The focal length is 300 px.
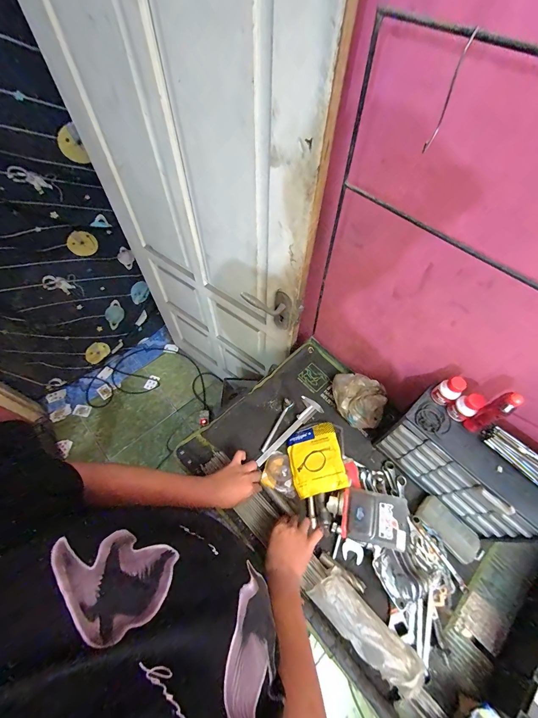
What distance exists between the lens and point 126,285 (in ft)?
5.30

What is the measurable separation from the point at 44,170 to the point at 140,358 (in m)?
0.97

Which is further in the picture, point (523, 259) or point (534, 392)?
point (534, 392)

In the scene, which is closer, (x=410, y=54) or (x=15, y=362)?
(x=410, y=54)

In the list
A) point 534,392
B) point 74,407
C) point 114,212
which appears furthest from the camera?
point 74,407

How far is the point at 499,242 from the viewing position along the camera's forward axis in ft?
1.41

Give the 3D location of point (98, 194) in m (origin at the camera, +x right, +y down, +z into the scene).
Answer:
(-0.711, -0.686, 1.233)

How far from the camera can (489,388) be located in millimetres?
584

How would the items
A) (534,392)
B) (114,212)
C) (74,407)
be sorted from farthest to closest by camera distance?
(74,407), (114,212), (534,392)

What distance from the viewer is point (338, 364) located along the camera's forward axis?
0.90 meters

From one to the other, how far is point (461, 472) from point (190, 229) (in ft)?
2.93

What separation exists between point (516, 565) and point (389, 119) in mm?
903

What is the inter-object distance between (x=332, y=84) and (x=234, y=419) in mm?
695

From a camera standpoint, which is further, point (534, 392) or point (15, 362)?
point (15, 362)

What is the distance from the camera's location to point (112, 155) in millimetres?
790

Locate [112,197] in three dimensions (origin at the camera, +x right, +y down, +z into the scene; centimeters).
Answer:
(-67.0, -68.9, 126.4)

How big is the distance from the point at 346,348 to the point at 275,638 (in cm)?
66.7

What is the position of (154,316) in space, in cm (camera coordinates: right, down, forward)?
(-66.6, -24.6, 172.4)

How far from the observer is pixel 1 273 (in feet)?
4.27

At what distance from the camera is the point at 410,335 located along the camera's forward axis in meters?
0.66

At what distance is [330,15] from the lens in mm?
348

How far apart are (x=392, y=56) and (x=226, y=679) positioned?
737 millimetres

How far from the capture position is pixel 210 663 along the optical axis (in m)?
0.27
